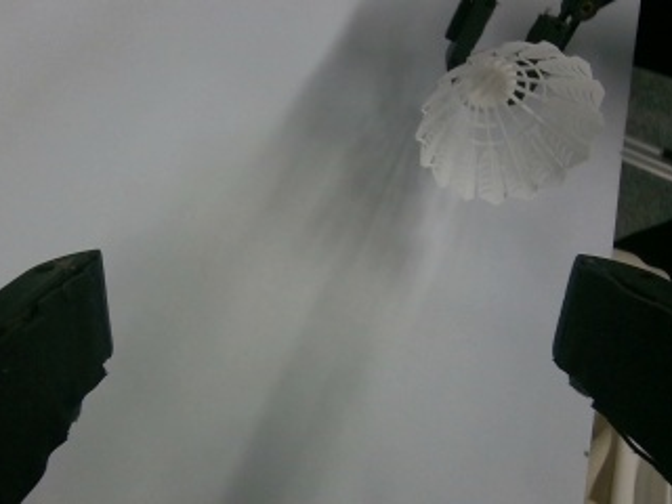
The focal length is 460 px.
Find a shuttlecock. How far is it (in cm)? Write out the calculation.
Position in the image: (511, 120)
Edges: (475, 53), (541, 185)
Size in pixels = √((541 - 475)² + (185 - 53)²) = 148 px
True size ≈ 6.5 cm
Depth = focal length · true size / size in pixels = 460 · 6.5 / 148 = 20.2 cm
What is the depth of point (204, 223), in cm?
24.7
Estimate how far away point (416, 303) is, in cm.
23.6
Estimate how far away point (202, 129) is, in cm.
27.7
